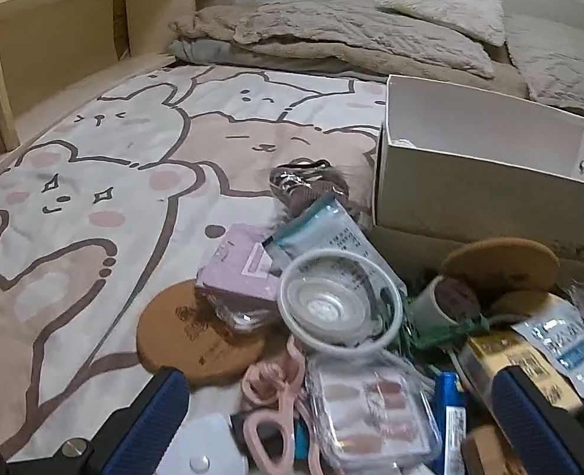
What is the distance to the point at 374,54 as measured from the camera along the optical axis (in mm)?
801

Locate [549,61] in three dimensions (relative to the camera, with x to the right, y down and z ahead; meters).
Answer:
(0.692, -0.515, 0.739)

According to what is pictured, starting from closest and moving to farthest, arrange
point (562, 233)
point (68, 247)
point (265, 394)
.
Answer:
point (265, 394) < point (562, 233) < point (68, 247)

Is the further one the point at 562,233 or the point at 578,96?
the point at 578,96

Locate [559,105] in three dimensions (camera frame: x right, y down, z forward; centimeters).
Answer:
(68.6, -37.0, 72.4)

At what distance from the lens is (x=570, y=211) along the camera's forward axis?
225mm

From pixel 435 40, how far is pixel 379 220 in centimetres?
78.3

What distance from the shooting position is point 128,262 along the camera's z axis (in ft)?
1.001

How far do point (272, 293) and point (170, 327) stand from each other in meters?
0.077

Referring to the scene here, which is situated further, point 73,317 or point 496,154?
point 496,154

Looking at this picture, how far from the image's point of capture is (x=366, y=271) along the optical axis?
0.260m

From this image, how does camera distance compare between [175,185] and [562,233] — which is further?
[175,185]

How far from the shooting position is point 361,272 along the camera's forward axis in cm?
25.9

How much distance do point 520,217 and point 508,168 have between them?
4.5 cm

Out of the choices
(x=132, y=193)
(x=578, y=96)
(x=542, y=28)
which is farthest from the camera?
(x=542, y=28)

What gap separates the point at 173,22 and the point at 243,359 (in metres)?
0.985

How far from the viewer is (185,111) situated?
24.03 inches

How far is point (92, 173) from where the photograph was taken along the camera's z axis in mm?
431

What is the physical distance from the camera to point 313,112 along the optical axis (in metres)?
0.623

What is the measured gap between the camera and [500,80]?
76.7cm

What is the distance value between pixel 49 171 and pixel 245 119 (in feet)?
1.080

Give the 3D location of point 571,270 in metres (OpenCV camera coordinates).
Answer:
(0.240, 0.024, 0.246)

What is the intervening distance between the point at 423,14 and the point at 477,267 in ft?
3.007
